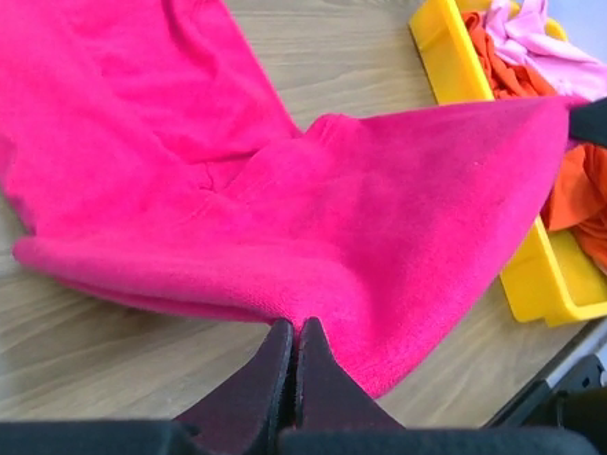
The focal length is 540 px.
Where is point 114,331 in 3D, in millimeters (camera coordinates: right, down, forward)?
(-100, 56, 287)

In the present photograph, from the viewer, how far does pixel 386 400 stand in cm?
36.9

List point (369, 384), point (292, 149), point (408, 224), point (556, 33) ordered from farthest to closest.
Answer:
point (556, 33) → point (292, 149) → point (408, 224) → point (369, 384)

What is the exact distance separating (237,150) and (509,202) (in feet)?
0.662

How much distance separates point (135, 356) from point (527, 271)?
1.116ft

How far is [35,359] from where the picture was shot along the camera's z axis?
260mm

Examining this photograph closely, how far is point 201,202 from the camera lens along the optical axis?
32.2 cm

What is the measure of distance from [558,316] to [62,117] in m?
0.408

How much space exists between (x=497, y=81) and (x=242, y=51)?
1.016 feet

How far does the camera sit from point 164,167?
326 mm

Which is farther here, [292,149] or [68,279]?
[292,149]

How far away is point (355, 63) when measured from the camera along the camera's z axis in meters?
0.512

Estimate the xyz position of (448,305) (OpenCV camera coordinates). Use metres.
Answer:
(0.046, 0.025, 0.170)

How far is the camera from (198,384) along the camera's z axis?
300 millimetres

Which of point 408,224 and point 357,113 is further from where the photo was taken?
point 357,113

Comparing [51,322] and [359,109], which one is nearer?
[51,322]

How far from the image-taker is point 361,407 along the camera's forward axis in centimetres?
8.3

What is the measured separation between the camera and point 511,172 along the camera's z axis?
22.5 centimetres

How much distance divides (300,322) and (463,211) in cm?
9.4

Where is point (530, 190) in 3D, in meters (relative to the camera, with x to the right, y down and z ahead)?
(0.093, -0.015, 0.218)

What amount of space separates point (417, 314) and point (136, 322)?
18.3cm

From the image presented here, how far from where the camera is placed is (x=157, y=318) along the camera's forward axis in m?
0.303

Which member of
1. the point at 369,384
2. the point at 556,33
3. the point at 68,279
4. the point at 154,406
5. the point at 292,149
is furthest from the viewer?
the point at 556,33
